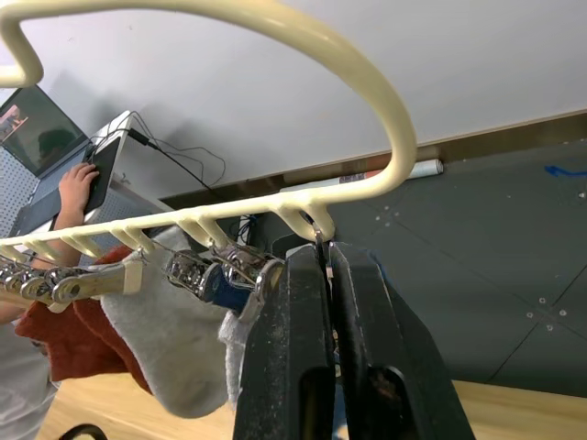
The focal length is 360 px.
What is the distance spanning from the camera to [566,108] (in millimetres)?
846

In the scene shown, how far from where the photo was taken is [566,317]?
771mm

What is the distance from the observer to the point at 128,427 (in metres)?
0.437

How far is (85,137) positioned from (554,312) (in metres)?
1.337

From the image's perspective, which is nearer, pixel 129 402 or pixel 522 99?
pixel 129 402

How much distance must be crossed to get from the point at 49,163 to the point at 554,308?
1.505m

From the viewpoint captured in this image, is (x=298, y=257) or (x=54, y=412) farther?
(x=54, y=412)

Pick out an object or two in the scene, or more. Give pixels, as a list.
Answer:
- floor (514, 258)
- laptop (38, 125)

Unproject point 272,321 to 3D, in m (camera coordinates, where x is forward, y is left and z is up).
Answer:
(0.067, 0.004, -0.019)

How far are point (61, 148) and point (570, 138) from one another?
1466 millimetres

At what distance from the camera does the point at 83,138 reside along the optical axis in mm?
1099

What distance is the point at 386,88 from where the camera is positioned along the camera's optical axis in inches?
2.73

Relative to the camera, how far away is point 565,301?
784 mm

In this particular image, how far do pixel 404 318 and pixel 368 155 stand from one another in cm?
110.3

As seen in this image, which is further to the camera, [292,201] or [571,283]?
[571,283]

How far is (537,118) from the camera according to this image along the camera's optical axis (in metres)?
0.888

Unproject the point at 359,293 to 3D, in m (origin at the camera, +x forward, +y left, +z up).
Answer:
(0.070, -0.013, -0.015)

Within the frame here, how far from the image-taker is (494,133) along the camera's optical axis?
949 mm
